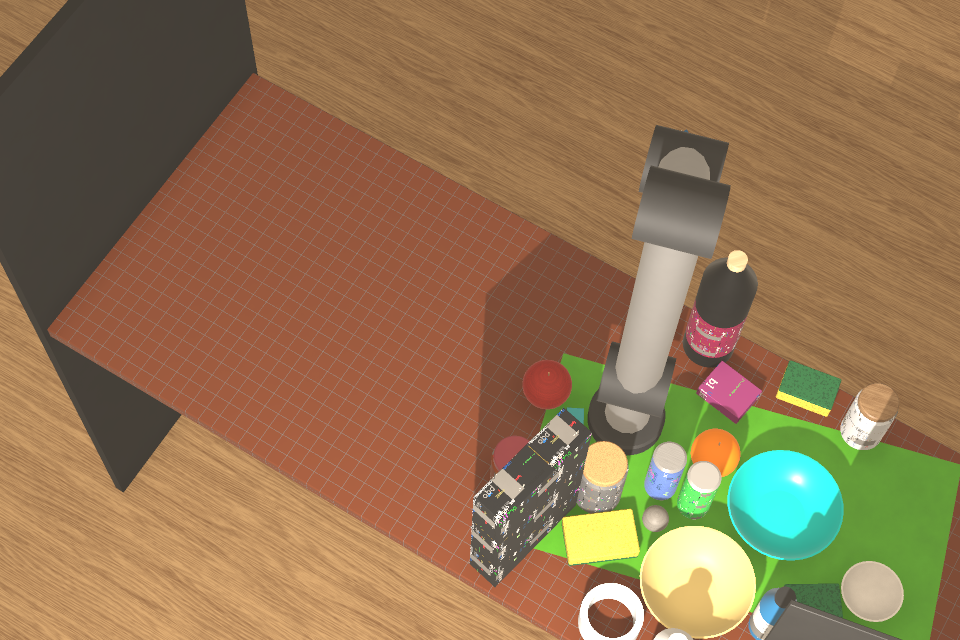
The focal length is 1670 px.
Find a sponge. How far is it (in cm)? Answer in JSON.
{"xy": [808, 388], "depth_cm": 276.2}
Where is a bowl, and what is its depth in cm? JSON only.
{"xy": [872, 591], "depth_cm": 264.7}
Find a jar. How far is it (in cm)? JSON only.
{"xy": [870, 416], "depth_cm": 263.8}
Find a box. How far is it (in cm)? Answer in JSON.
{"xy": [729, 392], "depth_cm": 276.5}
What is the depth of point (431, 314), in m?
2.845
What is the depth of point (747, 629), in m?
2.620
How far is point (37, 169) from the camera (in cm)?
251.7
